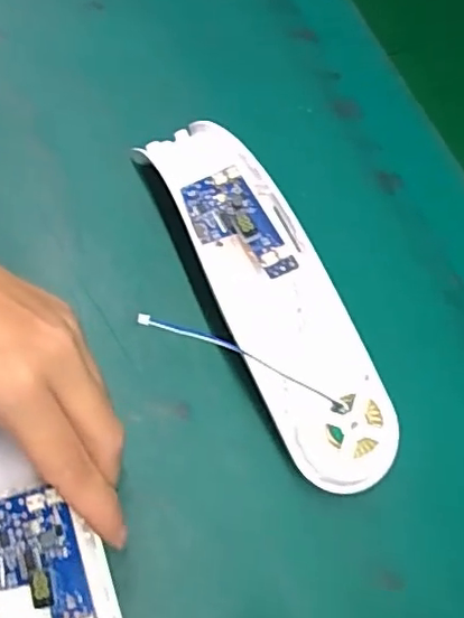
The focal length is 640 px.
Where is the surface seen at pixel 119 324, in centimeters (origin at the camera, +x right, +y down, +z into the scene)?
(-5.8, 0.7, 32.1)

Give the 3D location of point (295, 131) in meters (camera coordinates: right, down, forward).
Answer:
(0.036, -0.108, 0.385)

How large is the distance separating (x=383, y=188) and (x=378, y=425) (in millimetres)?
145

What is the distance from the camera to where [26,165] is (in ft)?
1.16

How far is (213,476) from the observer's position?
1.042ft

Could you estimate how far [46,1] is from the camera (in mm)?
381

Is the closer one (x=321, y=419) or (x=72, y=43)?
(x=321, y=419)

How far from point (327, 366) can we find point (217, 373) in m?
0.06

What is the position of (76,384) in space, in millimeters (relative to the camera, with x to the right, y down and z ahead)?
(-59, 27, 237)

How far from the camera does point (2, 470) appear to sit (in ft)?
0.87

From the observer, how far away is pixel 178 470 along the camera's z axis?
31.5 centimetres

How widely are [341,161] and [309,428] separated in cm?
16.5

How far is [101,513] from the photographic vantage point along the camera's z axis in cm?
24.4

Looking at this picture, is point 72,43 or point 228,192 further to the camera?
point 72,43

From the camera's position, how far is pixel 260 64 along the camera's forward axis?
38.9 cm

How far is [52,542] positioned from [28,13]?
0.31 m

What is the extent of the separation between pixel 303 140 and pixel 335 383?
0.516 feet

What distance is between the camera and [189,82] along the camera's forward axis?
1.255 feet

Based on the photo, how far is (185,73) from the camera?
1.256 feet
